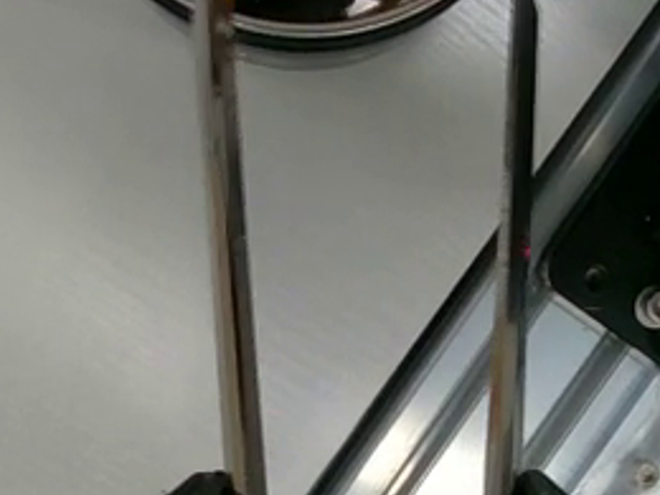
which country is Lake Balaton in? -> Hungary
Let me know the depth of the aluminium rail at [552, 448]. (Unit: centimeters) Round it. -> 30 cm
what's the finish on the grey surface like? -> Smooth with a faint brushed look
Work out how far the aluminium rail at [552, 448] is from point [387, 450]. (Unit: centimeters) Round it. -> 5 cm
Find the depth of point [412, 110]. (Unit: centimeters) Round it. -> 30 cm
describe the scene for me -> Two long thin gripper fingers reach over a plain grey metallic-looking surface. A shiny grooved metal rail crosses the right side next to a black plate with a round fastener on it. Part of a round object with a shiny rim and dark edge shows at the top.
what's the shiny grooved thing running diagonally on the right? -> It looks like a metal rail or extruded profile, probably aluminium.
